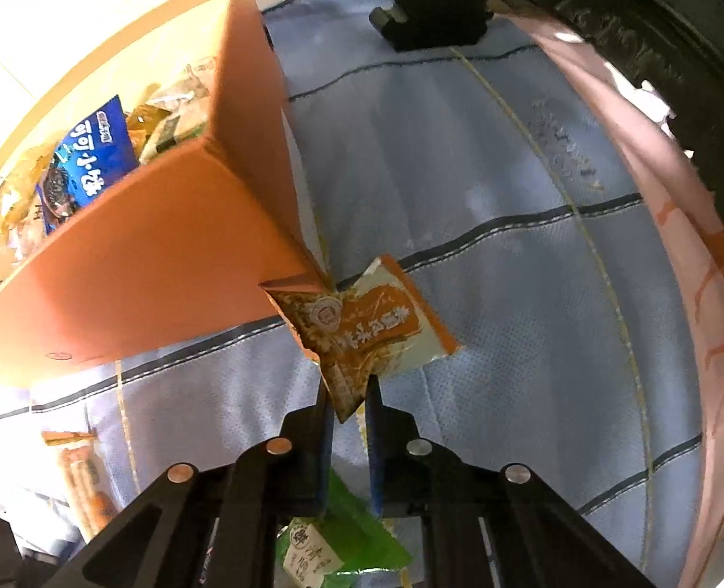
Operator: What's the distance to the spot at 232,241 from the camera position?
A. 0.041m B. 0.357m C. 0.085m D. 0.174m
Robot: C.
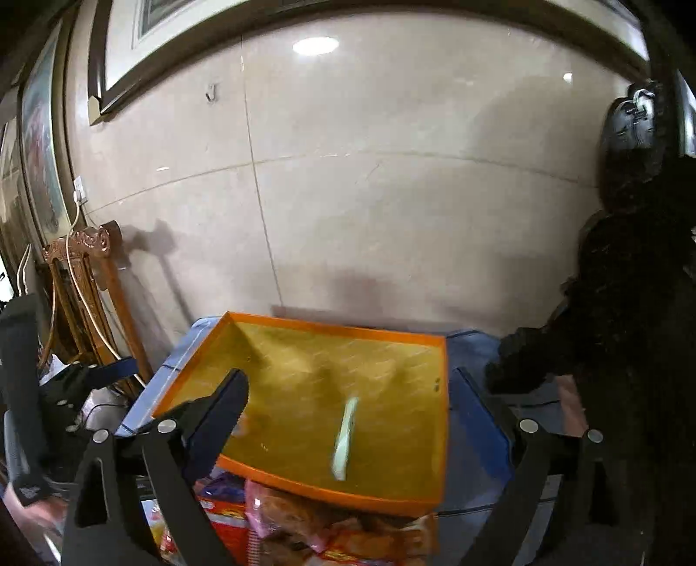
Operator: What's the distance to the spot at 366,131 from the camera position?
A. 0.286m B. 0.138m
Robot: A.
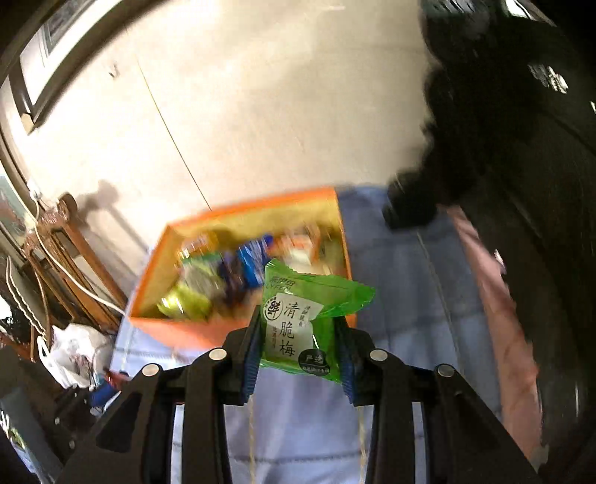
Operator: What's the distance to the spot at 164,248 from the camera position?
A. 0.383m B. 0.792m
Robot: A.
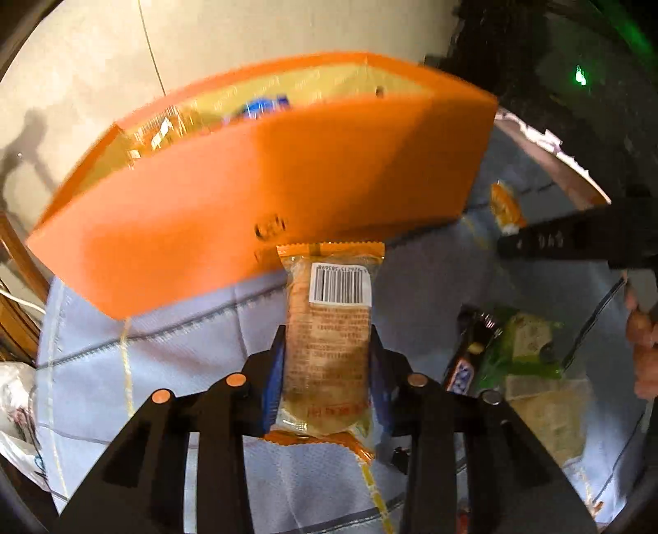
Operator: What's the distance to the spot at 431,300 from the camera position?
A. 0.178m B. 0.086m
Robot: A.
